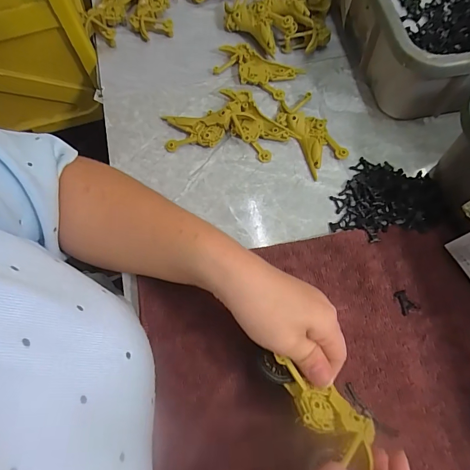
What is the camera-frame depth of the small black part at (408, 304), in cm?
33.7
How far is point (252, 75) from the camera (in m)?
0.43
